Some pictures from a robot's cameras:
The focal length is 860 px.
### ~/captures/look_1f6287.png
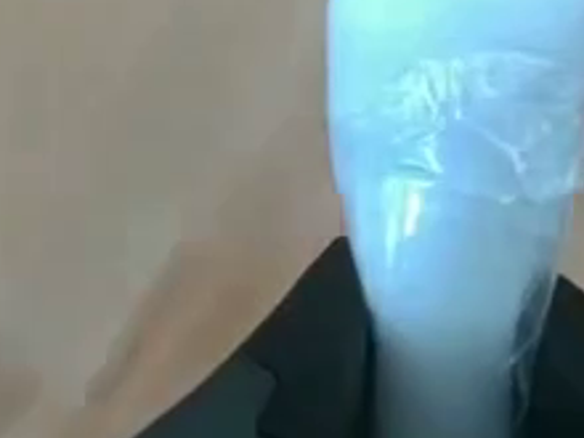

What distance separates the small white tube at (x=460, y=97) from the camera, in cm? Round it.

About 8 cm.

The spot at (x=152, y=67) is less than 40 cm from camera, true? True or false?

True.

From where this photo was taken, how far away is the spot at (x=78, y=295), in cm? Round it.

About 27 cm.

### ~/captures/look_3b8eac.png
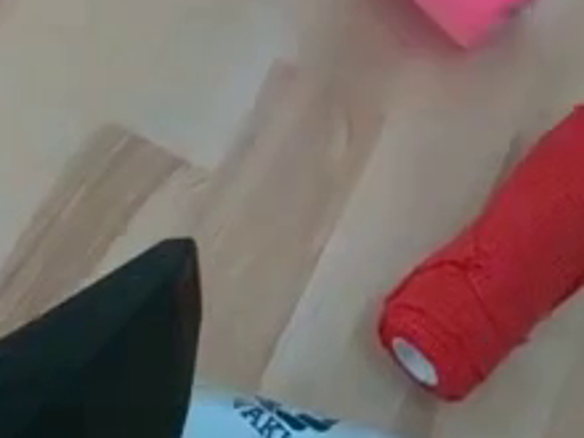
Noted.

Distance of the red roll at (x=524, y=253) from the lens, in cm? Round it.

About 30 cm.

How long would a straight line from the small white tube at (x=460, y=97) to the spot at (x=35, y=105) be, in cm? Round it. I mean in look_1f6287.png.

About 21 cm.

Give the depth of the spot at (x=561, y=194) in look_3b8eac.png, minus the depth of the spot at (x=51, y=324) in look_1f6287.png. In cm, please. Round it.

4 cm.

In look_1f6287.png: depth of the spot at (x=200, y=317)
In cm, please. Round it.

About 27 cm.

